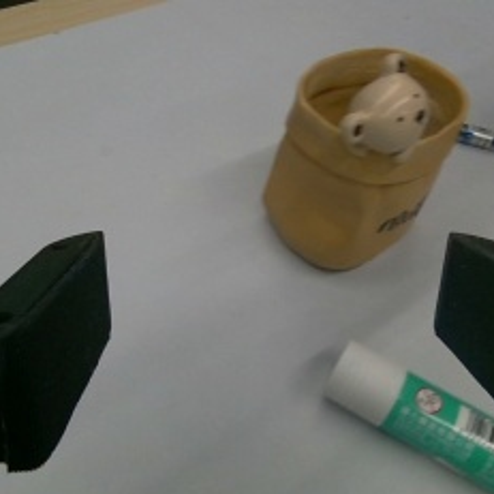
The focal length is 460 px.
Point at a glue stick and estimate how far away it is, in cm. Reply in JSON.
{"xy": [454, 439], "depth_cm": 16.6}
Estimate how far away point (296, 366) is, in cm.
20.3
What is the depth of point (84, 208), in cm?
25.0
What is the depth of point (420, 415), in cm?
17.0
